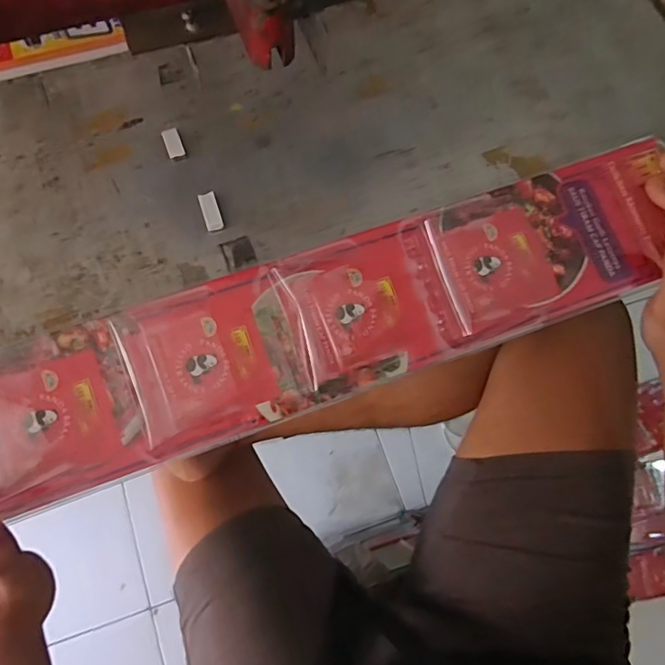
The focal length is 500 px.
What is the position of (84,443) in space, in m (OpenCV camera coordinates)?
(-0.160, 0.071, 0.314)

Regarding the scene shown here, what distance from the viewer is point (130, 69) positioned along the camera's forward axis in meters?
0.403

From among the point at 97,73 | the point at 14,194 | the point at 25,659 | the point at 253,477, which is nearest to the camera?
the point at 25,659

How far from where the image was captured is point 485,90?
422mm

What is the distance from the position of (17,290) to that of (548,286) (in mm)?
379

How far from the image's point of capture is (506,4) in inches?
17.81

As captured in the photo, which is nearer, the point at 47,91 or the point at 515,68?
the point at 47,91

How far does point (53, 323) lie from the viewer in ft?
1.095

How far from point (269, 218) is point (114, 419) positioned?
17.8 centimetres

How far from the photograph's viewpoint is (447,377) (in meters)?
0.572

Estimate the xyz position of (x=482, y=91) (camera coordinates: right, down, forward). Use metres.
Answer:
(0.122, -0.198, 0.421)

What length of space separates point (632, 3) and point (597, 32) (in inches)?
2.06

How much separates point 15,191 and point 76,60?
12.8 cm

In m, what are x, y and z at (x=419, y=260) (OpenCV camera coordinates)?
(0.062, -0.052, 0.367)

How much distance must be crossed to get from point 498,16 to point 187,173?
0.307 meters

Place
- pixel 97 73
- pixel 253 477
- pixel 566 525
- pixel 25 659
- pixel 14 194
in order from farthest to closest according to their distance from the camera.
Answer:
1. pixel 253 477
2. pixel 566 525
3. pixel 97 73
4. pixel 14 194
5. pixel 25 659

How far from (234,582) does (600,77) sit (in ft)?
1.906

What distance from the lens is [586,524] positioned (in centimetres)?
49.3

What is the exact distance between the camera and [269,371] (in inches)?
13.34

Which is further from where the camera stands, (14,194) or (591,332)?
(591,332)

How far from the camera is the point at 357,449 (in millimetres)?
1216

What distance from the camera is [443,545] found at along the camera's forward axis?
0.528 meters

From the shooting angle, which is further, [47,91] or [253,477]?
[253,477]
